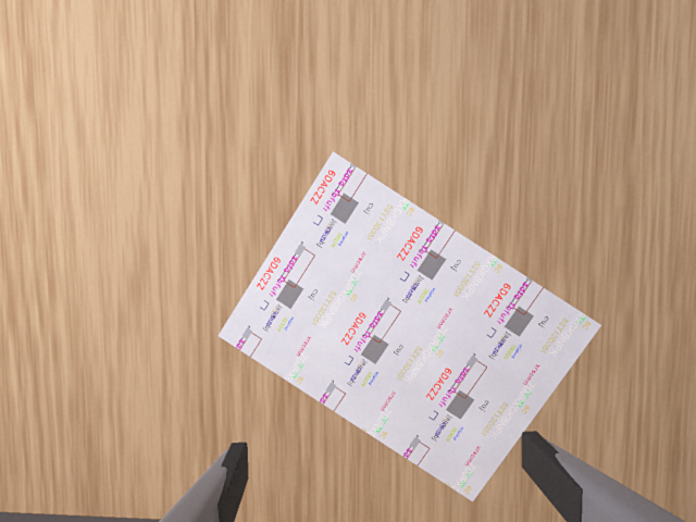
Q: What is the distance between the camera and point [332, 301]?
A: 43.6 cm
Q: From the camera, how far is point [41, 317]?
A: 45.7 cm
Q: Looking at this photo, what's the depth of point [589, 458]?
A: 43.4 cm
Q: what depth is point [204, 213] at
A: 43.7 cm
Q: From the camera, how far is point [144, 272]?
A: 44.6 cm
Q: Range to point [464, 243]?
A: 42.4 cm
Q: Report the depth value at point [492, 24].
A: 40.6 cm
